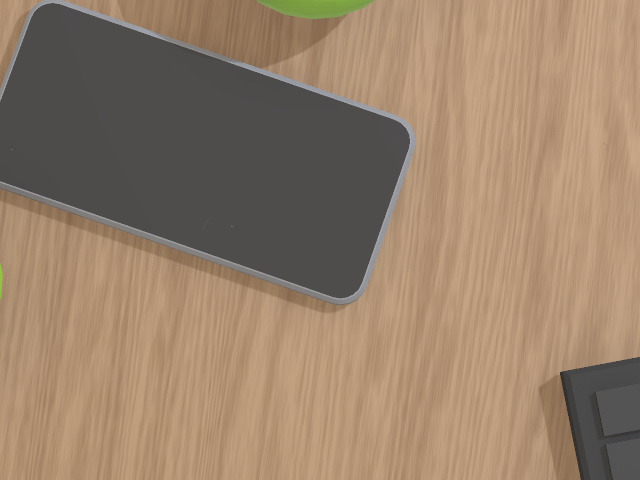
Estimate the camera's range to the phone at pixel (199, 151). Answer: 80.4 centimeters
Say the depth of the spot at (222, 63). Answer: 80.7 centimeters
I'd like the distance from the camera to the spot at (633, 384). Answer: 79.0 centimeters
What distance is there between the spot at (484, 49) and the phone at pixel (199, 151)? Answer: 11.2 centimeters
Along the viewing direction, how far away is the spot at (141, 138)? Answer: 80.4 centimeters
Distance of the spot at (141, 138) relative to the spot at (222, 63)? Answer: 4.0 centimeters
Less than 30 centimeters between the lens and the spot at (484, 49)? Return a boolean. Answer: False
